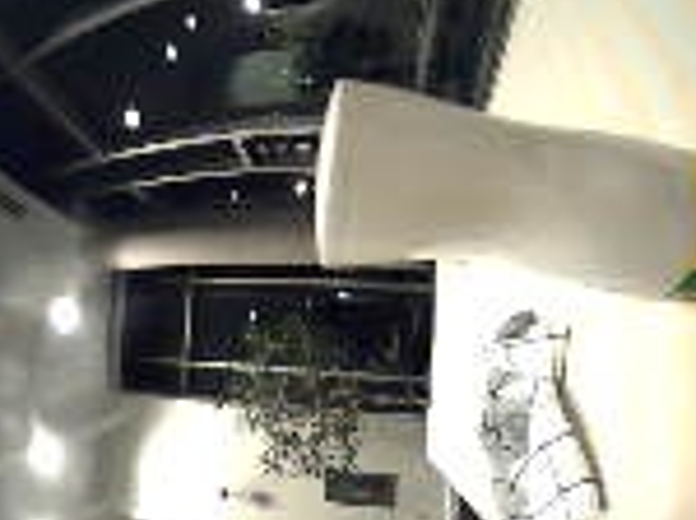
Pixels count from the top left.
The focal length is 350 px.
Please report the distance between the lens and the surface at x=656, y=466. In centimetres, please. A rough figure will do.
19 centimetres
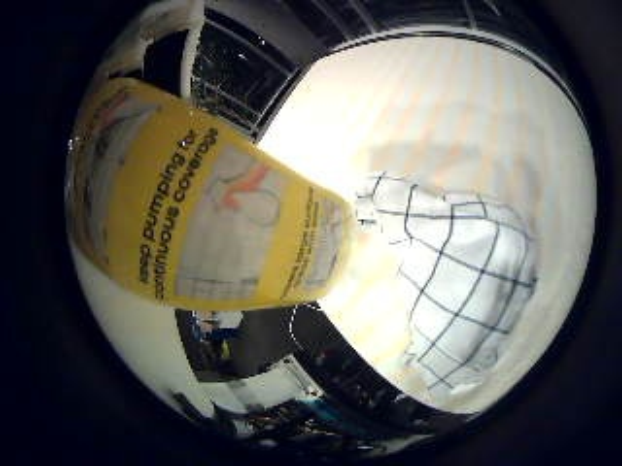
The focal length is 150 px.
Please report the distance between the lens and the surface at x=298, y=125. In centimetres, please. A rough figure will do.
69 centimetres
